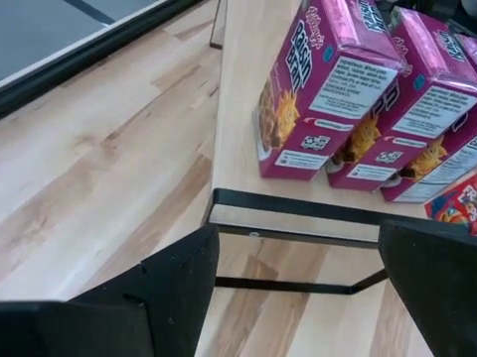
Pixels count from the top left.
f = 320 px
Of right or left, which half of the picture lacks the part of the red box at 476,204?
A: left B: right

A

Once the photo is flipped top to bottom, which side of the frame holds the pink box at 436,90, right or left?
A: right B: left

A

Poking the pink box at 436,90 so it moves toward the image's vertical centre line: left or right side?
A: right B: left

A

